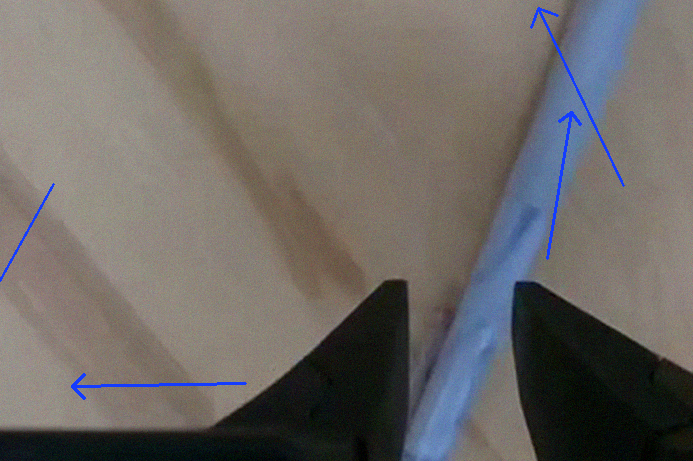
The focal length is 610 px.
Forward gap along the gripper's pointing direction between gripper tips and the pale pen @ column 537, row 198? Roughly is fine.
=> 2 centimeters
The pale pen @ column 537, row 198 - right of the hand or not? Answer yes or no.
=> yes
